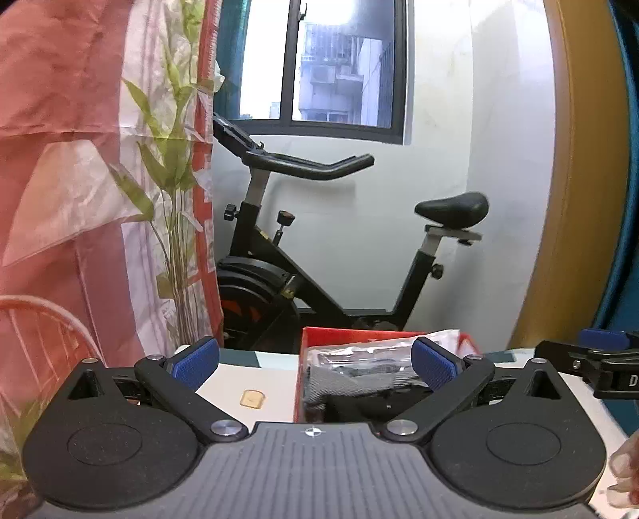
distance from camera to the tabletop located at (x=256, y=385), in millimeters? About 523 millimeters
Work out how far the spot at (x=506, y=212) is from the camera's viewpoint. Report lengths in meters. About 0.81 meters
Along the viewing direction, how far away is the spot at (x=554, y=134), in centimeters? About 52 centimeters
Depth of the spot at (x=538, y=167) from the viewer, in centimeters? About 62 centimeters
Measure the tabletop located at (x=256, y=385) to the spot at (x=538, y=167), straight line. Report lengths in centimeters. About 89 centimeters
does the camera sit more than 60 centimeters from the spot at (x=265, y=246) Yep
